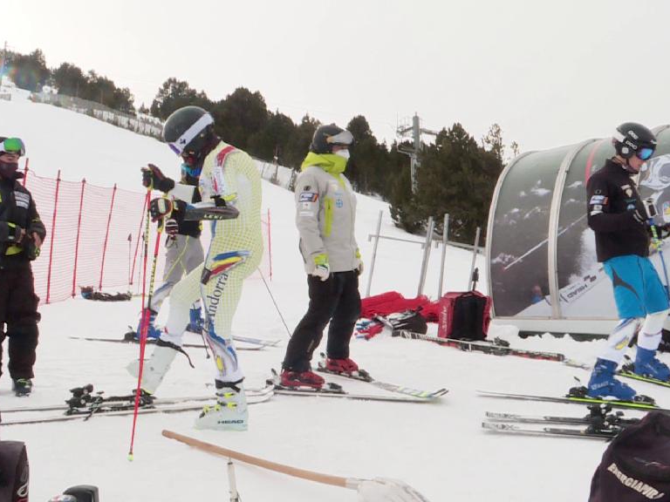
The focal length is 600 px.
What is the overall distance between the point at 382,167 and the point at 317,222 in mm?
46909

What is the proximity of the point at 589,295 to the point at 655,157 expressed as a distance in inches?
79.8

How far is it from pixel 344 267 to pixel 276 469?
253cm

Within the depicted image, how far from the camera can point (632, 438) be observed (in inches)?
84.7

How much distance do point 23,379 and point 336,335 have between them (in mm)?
2556

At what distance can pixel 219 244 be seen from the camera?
3702mm

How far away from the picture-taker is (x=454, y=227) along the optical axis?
97.6 feet

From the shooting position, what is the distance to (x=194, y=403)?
4212 mm

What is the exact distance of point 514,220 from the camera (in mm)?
9239

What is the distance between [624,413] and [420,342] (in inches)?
141

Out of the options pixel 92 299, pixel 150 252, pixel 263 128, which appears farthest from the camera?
pixel 263 128

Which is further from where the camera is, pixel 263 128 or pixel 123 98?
pixel 123 98

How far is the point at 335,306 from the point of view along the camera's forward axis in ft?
16.7

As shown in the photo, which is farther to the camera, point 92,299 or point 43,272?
point 43,272

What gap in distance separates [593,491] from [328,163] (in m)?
3.50

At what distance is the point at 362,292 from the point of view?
16.6 meters

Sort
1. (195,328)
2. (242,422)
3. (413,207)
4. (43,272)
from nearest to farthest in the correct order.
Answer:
(242,422) → (195,328) → (43,272) → (413,207)

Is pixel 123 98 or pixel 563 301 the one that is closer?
pixel 563 301

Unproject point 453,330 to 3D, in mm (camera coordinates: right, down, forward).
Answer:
(1539, 1040, 7857)

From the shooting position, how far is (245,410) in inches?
144

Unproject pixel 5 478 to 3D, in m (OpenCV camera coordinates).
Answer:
(-1.00, 0.69, 1.81)

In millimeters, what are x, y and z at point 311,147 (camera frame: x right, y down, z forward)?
(-204, -908, 5275)

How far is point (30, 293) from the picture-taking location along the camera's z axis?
4.58 m
